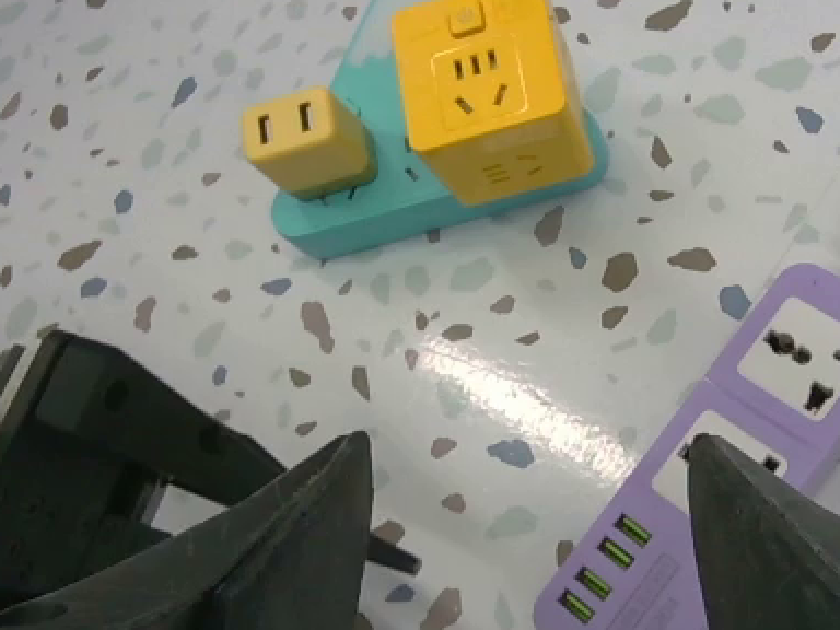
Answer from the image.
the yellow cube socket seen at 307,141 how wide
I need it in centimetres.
approx. 4.5 cm
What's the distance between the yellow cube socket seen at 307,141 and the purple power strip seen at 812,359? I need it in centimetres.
approx. 20.5 cm
